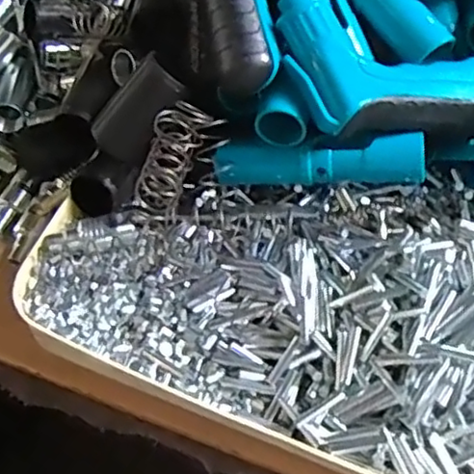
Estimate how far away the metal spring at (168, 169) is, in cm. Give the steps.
Edges: (190, 103), (154, 221)
True size ≈ 7.2 cm
Apparent size = √((190 − 154)² + (221 − 103)²) = 123 px
Focal length ≈ 640 px
Depth = focal length × true size / apparent size = 640 × 7.2 / 123 = 37.5 cm
